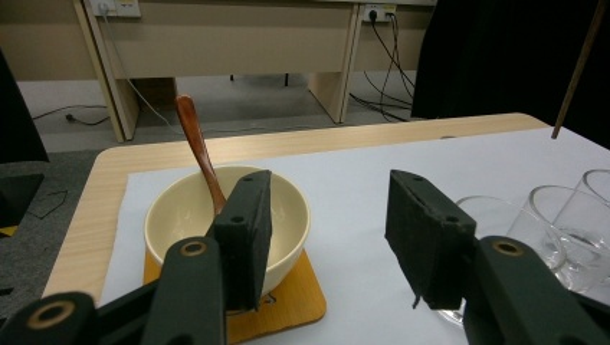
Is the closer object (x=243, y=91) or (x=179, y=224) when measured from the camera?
(x=179, y=224)

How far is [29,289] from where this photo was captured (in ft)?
3.040

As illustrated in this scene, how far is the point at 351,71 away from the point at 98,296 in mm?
1686

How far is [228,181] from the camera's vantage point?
28.3 cm

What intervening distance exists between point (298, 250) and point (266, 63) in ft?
4.985

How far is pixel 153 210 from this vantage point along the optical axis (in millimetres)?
234

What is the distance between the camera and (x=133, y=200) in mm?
337

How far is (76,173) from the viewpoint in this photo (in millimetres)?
1375

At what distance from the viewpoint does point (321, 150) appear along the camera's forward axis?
18.83 inches

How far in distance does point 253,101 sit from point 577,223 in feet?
6.568

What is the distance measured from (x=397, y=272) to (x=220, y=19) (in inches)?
56.50

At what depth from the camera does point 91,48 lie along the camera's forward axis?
4.301 ft

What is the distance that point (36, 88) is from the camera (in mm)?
2019

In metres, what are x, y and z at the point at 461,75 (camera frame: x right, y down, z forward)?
(0.747, -0.466, 1.476)

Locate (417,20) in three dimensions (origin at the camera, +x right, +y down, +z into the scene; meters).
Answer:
(0.608, -0.816, 1.656)

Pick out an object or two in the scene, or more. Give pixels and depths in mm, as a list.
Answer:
- brown spoon (197, 154): 272 mm
- wooden coaster (302, 302): 251 mm

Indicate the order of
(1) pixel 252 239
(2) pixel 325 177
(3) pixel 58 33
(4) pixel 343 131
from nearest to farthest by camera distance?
(1) pixel 252 239, (2) pixel 325 177, (4) pixel 343 131, (3) pixel 58 33

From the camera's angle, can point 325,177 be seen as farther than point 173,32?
No
